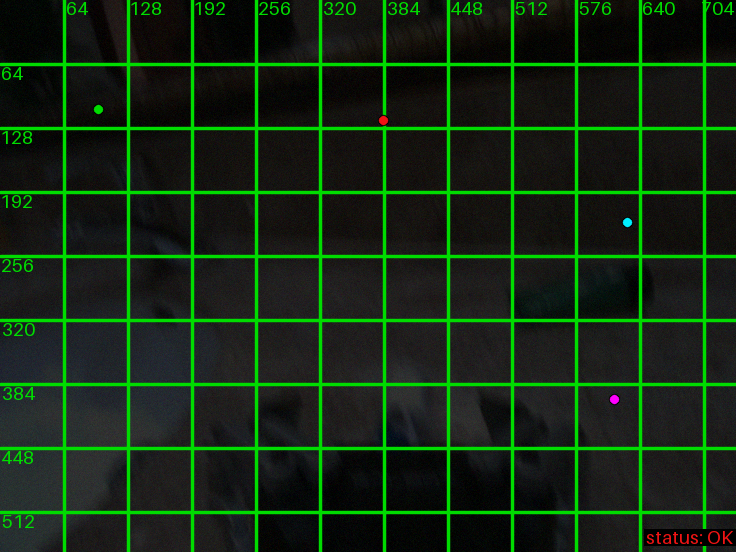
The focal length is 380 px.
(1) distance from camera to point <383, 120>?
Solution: 411mm.
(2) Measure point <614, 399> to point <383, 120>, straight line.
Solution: That's roughly 295mm.
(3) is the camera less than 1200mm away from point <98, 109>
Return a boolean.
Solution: true
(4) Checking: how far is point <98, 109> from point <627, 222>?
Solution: ~721mm
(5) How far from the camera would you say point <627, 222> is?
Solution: It's about 344mm away.
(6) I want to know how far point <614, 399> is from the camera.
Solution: 232mm, roughly.
